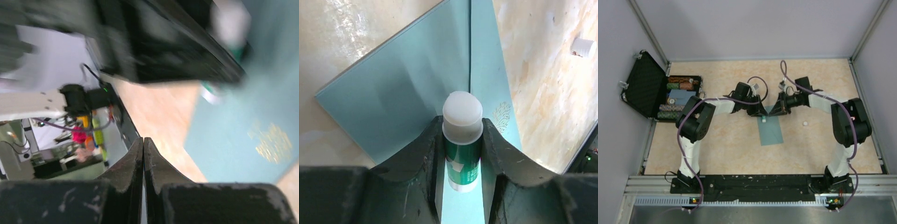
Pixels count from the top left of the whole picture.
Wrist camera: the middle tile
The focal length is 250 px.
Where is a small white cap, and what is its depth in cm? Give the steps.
Position in the image: (583, 46)
Endpoints: (572, 45), (595, 51)
Apparent size = √((595 − 572)² + (51 − 45)²) = 24 px
True size ≈ 2.7 cm
Distance from the camera = focal length × true size ÷ apparent size = 250 × 2.7 ÷ 24 = 28.1 cm
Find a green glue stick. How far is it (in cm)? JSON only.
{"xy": [462, 157], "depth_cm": 12.2}
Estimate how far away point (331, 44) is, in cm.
9.5
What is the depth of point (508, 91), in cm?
20.6
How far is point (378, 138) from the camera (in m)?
0.125
